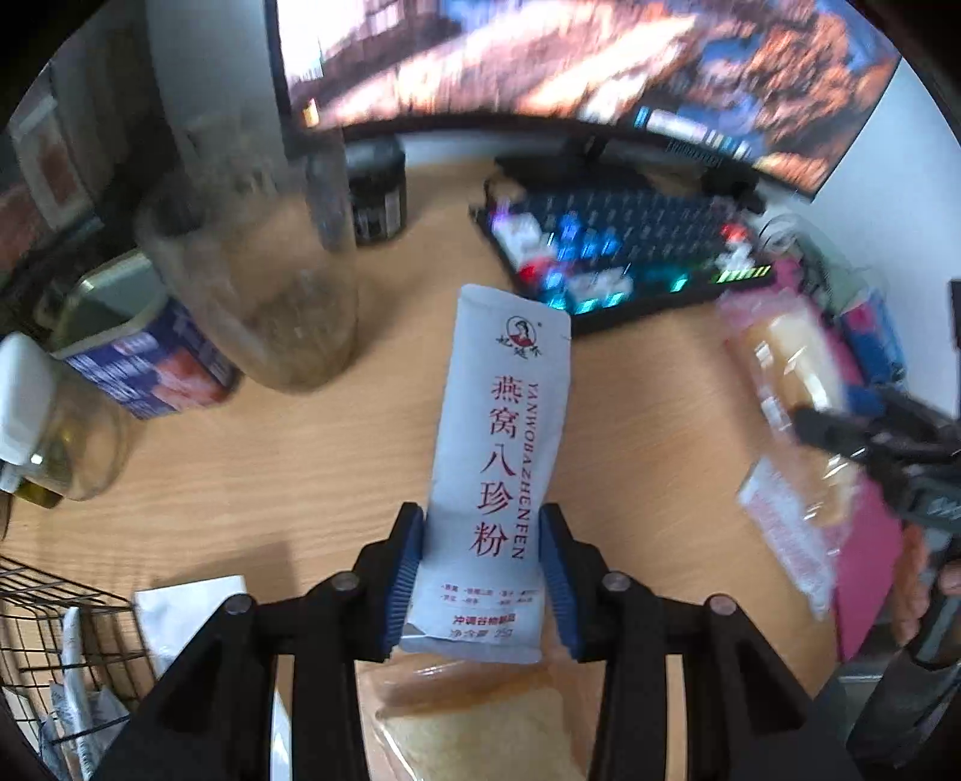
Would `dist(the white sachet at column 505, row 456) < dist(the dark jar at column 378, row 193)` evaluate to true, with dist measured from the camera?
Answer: yes
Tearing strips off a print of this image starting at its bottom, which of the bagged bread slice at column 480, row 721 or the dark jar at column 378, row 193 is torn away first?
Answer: the bagged bread slice
